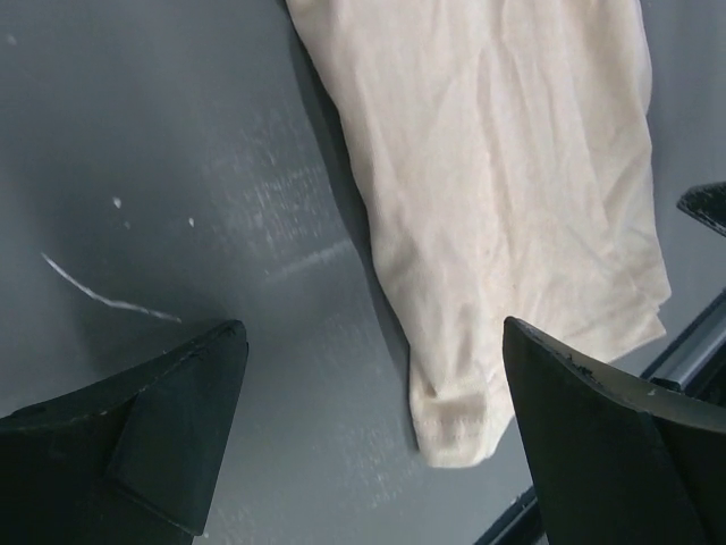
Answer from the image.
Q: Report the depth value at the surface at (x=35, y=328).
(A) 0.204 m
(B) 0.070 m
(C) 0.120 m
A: C
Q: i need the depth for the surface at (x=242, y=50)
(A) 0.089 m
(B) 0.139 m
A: B
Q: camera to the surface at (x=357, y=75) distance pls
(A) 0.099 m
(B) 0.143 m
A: B
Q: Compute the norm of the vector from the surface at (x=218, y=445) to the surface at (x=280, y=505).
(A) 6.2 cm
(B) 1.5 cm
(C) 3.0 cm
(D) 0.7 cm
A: A
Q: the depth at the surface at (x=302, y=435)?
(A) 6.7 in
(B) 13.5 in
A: A
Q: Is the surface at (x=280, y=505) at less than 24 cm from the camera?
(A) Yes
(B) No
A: A
